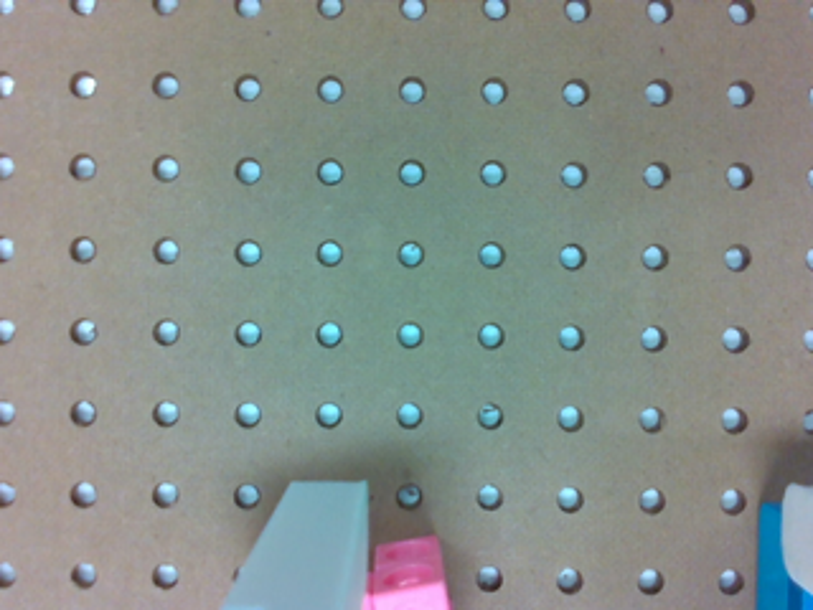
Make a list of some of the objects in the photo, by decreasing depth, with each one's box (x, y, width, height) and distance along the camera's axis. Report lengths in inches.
- blue block: [757, 503, 56, 107]; 9.3 in
- pink block: [371, 536, 79, 74]; 8.5 in

